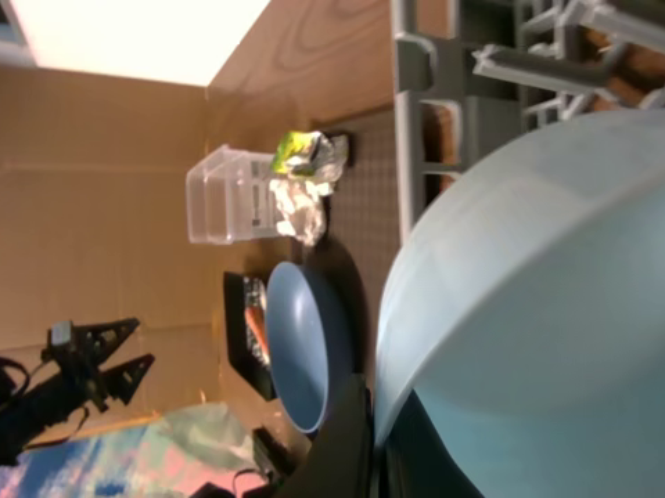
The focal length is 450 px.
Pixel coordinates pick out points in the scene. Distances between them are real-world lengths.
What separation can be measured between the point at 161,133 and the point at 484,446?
3.786ft

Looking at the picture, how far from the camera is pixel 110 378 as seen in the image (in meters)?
0.68

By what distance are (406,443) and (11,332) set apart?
1194mm

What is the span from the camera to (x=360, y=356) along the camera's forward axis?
1.608ft

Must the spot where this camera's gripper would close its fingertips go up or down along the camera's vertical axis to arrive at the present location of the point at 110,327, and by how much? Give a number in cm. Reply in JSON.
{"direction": "down", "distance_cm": 7.3}

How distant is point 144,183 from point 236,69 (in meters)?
0.39

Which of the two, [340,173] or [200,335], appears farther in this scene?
[200,335]

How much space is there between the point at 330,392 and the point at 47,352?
16.79 inches

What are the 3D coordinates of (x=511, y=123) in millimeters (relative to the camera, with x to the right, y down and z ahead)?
(108, -75, 260)

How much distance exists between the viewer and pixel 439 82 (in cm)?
24.1

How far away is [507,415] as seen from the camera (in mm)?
133

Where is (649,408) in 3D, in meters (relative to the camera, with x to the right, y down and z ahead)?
(0.097, 0.049, 0.130)

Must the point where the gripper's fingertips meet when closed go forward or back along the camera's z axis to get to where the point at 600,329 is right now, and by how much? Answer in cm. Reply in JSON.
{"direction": "forward", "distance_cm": 3.6}

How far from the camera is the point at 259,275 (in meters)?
0.81

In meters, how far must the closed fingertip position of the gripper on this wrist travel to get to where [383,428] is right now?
0.03

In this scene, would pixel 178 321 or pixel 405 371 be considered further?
pixel 178 321

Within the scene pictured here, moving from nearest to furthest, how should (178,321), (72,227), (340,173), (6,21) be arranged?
(340,173) < (6,21) < (72,227) < (178,321)

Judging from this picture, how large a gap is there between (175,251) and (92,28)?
0.52m

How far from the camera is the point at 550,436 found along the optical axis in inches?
5.23

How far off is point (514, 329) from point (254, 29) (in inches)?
31.28

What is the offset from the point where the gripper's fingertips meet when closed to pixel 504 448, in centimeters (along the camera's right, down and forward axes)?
(4.4, 2.5, 3.5)

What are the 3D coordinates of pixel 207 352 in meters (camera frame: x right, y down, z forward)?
(-0.325, 0.270, 1.207)

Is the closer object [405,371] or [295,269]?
[405,371]

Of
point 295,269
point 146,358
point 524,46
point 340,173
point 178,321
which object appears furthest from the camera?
point 178,321

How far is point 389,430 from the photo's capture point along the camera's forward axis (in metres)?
0.07

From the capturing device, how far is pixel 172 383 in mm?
1177

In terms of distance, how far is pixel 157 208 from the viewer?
1.14 meters
